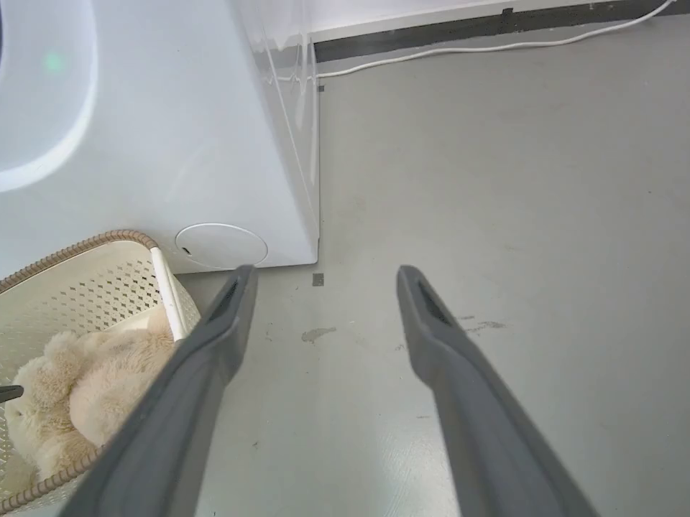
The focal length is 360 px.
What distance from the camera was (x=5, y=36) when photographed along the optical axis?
21.9 centimetres

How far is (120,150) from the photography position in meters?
0.289

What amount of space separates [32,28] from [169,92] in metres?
0.101

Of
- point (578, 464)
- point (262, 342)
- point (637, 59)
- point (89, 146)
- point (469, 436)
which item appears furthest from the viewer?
point (637, 59)

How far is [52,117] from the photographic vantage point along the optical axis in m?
0.275

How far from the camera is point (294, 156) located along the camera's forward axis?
349 mm

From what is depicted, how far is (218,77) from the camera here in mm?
239

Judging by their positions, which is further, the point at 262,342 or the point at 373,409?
the point at 262,342

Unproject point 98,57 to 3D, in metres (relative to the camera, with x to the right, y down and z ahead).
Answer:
(-0.167, -0.137, 0.219)

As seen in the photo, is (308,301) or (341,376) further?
(308,301)

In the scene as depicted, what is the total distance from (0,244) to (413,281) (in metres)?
0.555

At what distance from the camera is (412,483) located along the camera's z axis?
1.229ft

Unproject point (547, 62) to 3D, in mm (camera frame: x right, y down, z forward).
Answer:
(390, -379, 693)

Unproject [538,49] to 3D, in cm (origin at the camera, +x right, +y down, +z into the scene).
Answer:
(38.6, -41.8, 71.5)

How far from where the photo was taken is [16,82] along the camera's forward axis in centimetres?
24.8

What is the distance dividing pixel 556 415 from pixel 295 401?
0.294 m

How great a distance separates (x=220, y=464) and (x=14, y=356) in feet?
1.016

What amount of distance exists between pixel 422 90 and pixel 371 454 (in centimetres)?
63.9

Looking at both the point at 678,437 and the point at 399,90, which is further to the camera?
the point at 399,90

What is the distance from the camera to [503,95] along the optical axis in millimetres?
661

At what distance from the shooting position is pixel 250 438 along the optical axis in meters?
0.409

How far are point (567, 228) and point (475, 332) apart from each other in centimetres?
21.0

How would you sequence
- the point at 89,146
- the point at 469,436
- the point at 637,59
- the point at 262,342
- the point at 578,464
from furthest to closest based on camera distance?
the point at 637,59 → the point at 262,342 → the point at 578,464 → the point at 89,146 → the point at 469,436
